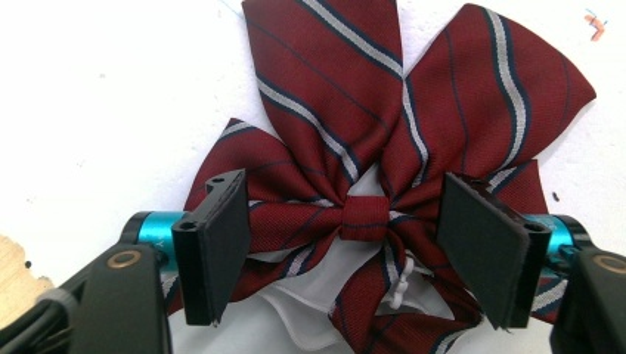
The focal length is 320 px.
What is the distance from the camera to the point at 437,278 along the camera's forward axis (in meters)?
0.10

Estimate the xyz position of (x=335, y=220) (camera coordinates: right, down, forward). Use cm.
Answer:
(0.7, 1.3, 9.6)

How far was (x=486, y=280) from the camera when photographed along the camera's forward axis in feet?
0.24

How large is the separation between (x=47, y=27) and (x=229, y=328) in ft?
0.54

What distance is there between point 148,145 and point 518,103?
15.0 cm

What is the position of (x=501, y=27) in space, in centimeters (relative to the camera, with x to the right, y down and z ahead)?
(7.1, -5.7, 12.0)

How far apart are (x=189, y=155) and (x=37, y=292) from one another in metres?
0.09

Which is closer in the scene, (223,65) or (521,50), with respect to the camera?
(521,50)

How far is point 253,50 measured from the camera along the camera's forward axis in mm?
137

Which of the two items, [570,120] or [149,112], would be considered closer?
[570,120]

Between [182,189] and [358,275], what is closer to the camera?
[358,275]

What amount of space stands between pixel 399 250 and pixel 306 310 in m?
0.05

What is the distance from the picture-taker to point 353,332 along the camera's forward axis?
10.4 centimetres

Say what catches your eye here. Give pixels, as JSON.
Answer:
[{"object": "striped bow tie", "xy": [369, 148]}]

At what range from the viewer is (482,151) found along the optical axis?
0.10m

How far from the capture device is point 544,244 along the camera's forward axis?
6.3cm

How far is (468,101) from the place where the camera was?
0.12m

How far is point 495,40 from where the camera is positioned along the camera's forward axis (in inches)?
4.74
